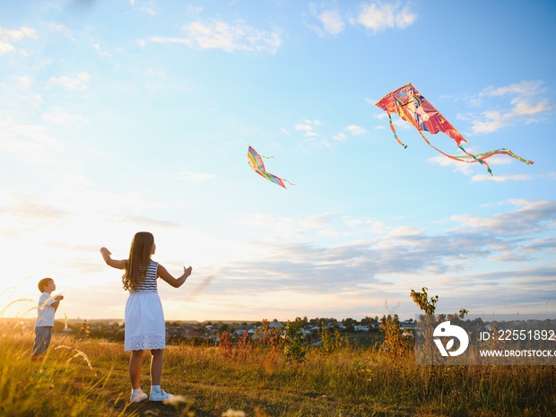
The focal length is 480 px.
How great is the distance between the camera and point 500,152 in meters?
8.02

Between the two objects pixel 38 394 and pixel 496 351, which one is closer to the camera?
pixel 38 394

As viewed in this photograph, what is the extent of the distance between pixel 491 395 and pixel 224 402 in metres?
4.06

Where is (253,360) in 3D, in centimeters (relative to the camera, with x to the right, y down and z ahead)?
(-52, 324, 1021)

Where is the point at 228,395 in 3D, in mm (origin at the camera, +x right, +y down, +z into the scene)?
(-703, 2632, 6779)

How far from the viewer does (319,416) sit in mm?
5786

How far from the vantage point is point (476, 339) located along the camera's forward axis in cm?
867

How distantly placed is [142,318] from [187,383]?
10.6 ft

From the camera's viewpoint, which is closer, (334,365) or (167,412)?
(167,412)

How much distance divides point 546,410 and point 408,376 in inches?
82.1

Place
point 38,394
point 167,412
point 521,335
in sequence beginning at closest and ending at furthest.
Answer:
1. point 38,394
2. point 167,412
3. point 521,335

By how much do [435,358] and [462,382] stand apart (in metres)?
0.74

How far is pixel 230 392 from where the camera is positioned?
7107 millimetres

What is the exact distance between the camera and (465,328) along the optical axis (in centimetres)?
888

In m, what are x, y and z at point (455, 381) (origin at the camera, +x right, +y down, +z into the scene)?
(2.87, 2.80, 7.81)

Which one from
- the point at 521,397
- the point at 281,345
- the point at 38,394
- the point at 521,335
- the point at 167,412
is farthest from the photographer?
the point at 281,345

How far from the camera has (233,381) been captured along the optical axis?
8.92 metres

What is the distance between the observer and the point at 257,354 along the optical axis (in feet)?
34.6

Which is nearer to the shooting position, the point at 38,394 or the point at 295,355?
the point at 38,394

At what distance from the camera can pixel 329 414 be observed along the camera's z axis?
6073 mm

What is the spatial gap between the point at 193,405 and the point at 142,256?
1.94m

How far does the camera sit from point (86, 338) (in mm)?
17372

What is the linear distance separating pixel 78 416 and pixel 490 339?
720 centimetres
